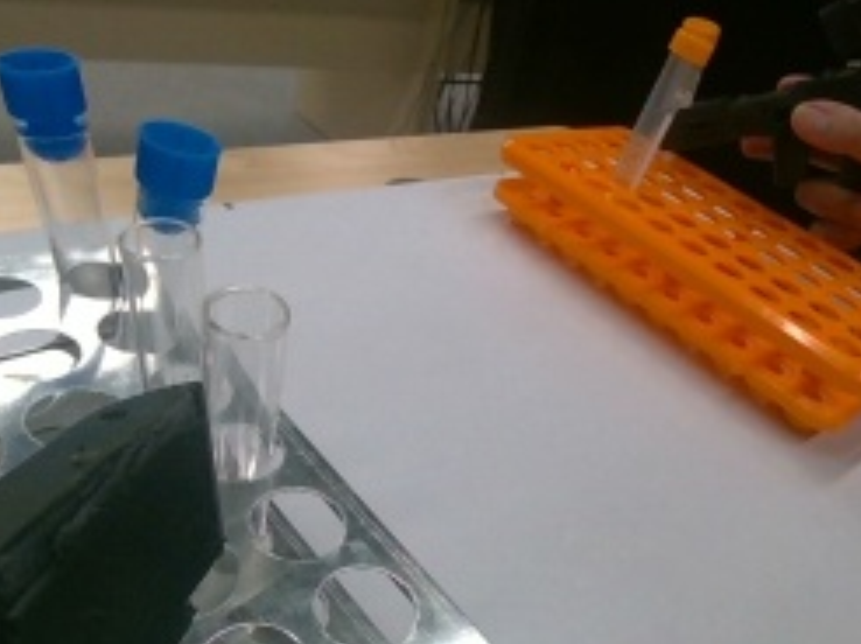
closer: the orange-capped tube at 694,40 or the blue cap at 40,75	blue cap
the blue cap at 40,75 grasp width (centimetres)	1.5
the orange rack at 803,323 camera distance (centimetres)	35.5
